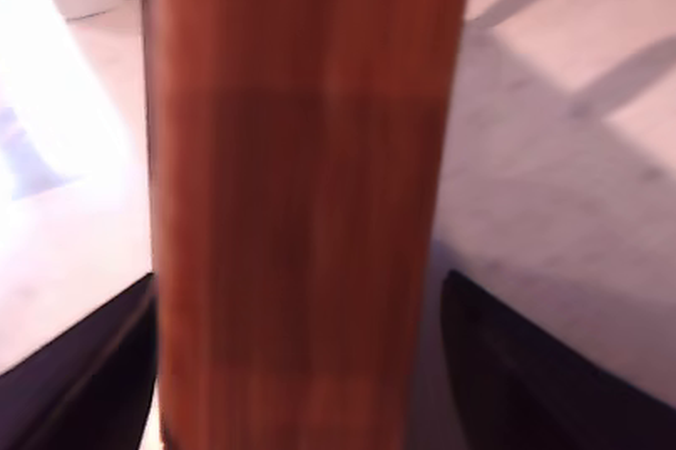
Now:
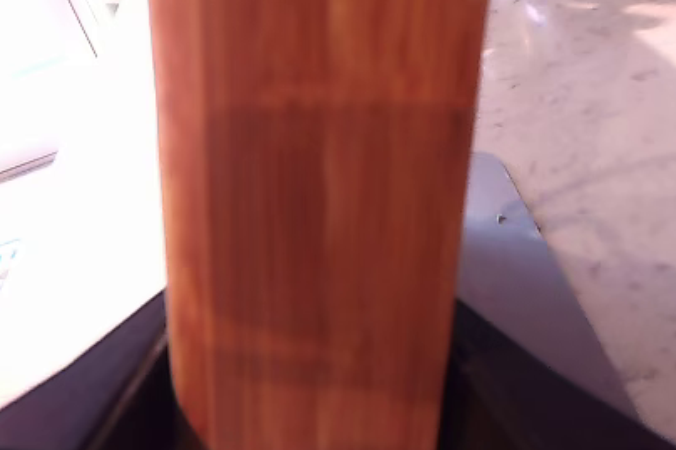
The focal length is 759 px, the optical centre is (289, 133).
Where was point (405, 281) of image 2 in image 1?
moved
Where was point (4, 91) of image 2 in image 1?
out of view
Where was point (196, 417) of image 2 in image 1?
moved
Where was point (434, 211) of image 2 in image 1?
moved
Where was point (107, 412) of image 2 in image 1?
on the gripper
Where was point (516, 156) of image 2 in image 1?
hidden
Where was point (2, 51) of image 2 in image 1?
out of view
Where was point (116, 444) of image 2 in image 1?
on the gripper
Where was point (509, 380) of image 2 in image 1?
on the gripper
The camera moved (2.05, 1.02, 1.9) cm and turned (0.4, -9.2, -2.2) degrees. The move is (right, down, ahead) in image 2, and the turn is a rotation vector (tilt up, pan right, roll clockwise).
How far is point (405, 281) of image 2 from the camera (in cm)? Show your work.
Same point in image 1: it moved, so can't triangulate
Depth by eye ≈ 8.6 cm
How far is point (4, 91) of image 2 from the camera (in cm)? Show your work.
Same point in image 1: out of view, so can't triangulate
Depth by eye ≈ 295.8 cm
